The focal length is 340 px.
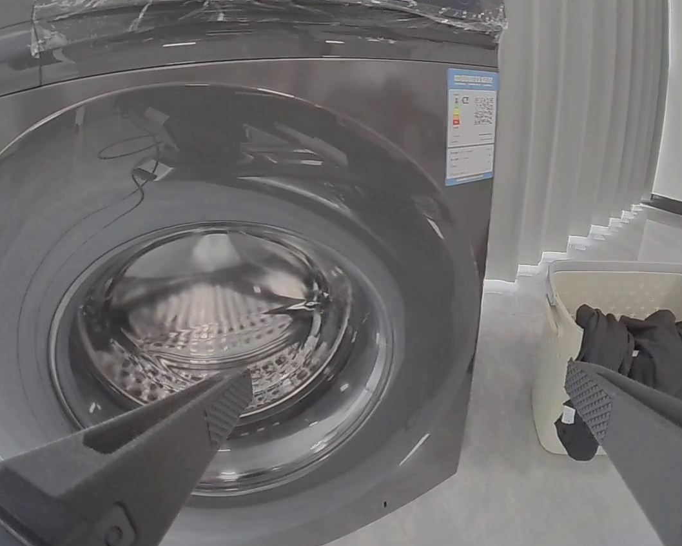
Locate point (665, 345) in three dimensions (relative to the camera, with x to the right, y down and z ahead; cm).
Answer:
(48.0, 14.1, 37.0)

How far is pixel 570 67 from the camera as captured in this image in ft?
2.919

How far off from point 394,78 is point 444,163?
93 millimetres

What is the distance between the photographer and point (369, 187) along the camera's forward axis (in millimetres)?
231

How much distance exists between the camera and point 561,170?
1101 mm

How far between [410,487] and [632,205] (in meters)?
2.150

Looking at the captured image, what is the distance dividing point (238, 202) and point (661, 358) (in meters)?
0.587

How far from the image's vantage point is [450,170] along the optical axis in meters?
0.291

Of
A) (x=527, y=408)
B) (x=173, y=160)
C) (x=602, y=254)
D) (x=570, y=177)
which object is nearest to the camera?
(x=173, y=160)

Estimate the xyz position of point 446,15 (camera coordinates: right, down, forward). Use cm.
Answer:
(7.9, -20.5, 20.9)

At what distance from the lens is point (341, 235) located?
0.831ft

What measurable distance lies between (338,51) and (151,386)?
39.4cm

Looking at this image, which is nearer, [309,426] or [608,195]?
[309,426]

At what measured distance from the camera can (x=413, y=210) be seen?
0.821ft

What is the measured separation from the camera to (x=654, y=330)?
0.397 meters

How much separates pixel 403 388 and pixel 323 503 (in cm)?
18.5

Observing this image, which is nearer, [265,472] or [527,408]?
[265,472]

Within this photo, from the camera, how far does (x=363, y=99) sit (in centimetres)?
23.0

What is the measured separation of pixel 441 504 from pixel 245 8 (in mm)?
772

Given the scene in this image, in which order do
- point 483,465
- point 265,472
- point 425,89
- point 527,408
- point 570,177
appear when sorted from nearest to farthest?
point 425,89
point 265,472
point 483,465
point 527,408
point 570,177

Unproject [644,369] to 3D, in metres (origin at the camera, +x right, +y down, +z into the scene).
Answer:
(0.451, 0.175, 0.389)

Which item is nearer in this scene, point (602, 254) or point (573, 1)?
point (573, 1)

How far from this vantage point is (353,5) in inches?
7.38
